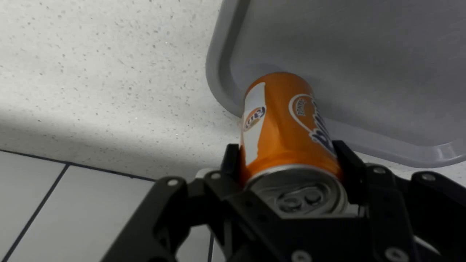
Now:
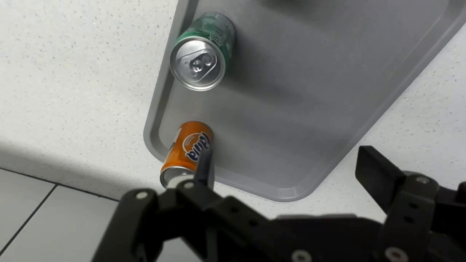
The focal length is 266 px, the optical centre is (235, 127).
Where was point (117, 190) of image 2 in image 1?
[158, 167]
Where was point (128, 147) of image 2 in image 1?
[175, 96]
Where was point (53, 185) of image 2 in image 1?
[63, 165]
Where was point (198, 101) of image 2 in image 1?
out of view
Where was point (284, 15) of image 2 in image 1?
out of view
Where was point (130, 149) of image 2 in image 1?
[177, 99]
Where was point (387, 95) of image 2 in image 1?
out of view
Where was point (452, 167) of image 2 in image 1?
out of view
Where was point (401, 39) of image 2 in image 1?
out of view
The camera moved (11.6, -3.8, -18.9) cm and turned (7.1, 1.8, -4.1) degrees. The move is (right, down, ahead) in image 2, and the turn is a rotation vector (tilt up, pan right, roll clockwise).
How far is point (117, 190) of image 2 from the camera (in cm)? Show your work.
Same point in image 1: (158, 167)
Lens distortion: small
Without the rotation = (158, 167) rotated by (-7.1, -1.8, 4.1) degrees = (143, 196)
Disparity in x = 143 - 117 = 26 px
Pixels from centre = 143 - 235 = -92 px
Depth = (focal length · move right - pixels from centre · move ahead) / disparity = (266 · 11.6 - (-92) · (-18.9)) / 26 = (3085.6 - 1738.8) / 26 = 1346.8 / 26 = 51.8 cm
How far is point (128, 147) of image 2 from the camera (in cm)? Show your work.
Same point in image 1: (175, 96)
Lens distortion: small
Without the rotation = (175, 96) rotated by (-7.1, -1.8, 4.1) degrees = (168, 124)
Disparity in x = 168 - 128 = 40 px
Pixels from centre = 168 - 235 = -67 px
Depth = (focal length · move right - pixels from centre · move ahead) / disparity = (266 · 11.6 - (-67) · (-18.9)) / 40 = (3085.6 - 1266.3) / 40 = 1819.3 / 40 = 45.5 cm
